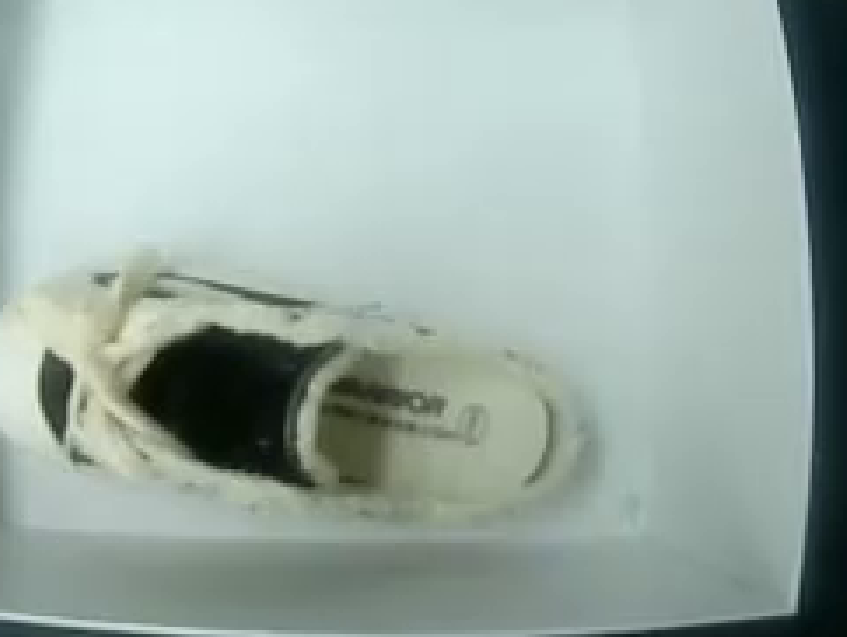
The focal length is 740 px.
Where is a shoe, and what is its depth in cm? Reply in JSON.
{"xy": [141, 372], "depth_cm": 27.9}
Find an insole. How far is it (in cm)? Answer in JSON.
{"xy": [421, 425], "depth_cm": 31.7}
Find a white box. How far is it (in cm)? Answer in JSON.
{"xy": [428, 57], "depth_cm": 34.3}
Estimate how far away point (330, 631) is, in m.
0.214
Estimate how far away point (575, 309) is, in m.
0.343
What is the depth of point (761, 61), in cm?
21.5
